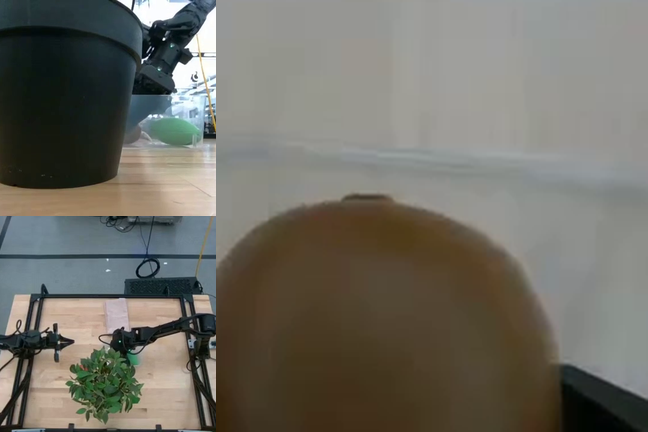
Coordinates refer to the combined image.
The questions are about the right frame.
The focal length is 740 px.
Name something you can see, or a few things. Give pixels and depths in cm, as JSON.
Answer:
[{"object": "kiwi", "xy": [362, 426], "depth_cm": 8.6}]

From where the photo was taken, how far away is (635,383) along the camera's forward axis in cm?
13.3

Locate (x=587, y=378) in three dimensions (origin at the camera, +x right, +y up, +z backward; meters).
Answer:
(0.020, -0.022, -0.104)

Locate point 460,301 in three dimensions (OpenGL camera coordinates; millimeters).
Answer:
(3, -11, -96)

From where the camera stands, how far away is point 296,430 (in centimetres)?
8.5

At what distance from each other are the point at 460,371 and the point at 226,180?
68 mm

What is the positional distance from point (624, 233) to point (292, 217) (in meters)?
0.065

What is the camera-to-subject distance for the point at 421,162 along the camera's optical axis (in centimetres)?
14.1

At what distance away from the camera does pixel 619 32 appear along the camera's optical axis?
152 mm

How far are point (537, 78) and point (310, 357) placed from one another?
81 mm

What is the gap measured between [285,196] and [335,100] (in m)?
0.021

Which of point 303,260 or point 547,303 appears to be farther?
point 547,303

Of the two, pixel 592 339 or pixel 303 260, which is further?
pixel 592 339

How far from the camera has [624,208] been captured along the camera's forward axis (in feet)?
0.467

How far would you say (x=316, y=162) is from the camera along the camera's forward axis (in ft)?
0.459

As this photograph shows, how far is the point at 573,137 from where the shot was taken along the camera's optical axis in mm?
145

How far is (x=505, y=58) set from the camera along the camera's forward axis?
149 millimetres
